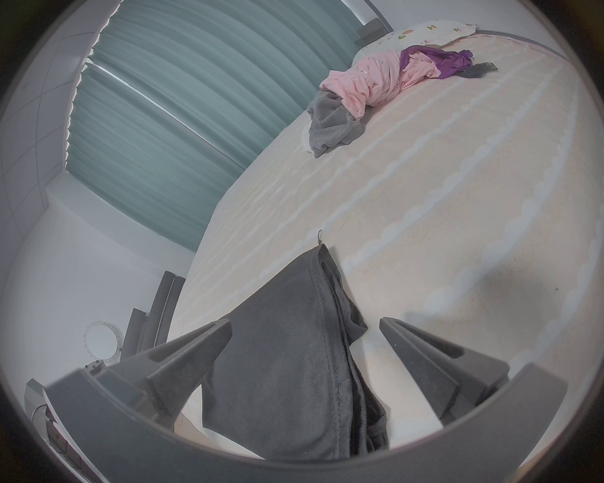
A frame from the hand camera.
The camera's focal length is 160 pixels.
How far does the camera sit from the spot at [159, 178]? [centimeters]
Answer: 140.0 cm
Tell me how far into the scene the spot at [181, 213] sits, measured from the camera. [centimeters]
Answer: 180.1 cm
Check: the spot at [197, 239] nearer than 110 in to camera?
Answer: yes
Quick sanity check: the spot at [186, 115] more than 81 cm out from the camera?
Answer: yes
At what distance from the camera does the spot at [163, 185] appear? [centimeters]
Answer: 147.0 cm
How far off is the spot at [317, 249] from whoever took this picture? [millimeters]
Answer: 181 mm
